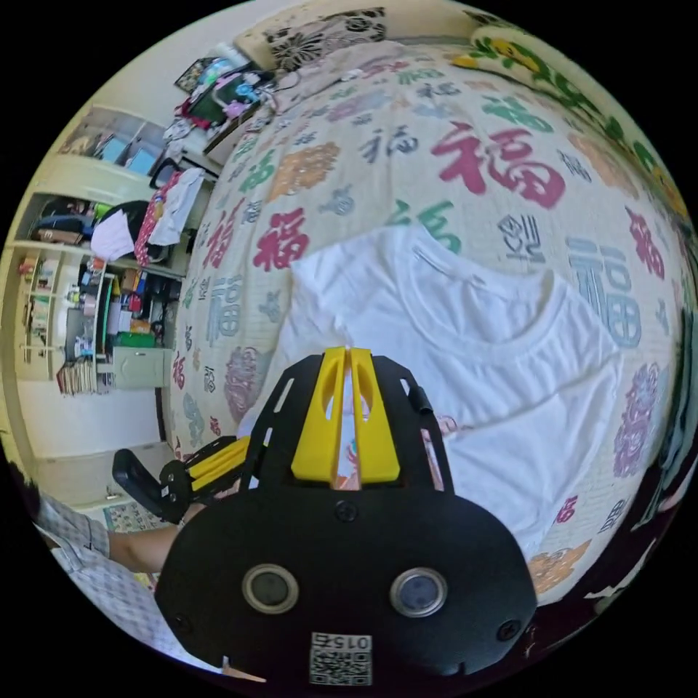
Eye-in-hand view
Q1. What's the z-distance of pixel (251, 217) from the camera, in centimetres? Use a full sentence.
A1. Measured from the camera, pixel (251, 217) is 37.7 centimetres away.

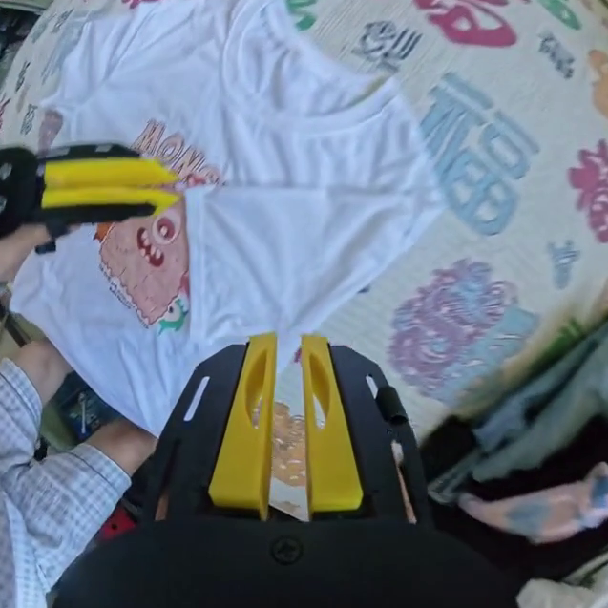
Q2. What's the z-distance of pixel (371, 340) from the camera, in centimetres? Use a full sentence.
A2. Measured from the camera, pixel (371, 340) is 30.0 centimetres away.

